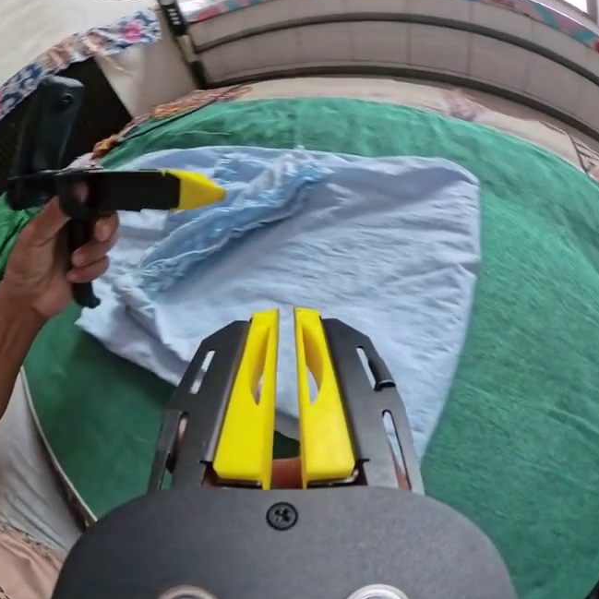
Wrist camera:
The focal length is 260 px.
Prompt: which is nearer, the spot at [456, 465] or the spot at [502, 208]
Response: The spot at [456, 465]

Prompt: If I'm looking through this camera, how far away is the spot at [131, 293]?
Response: Roughly 407 mm

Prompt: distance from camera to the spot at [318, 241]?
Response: Roughly 421 mm

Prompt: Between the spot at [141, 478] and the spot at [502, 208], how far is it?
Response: Roughly 782 mm

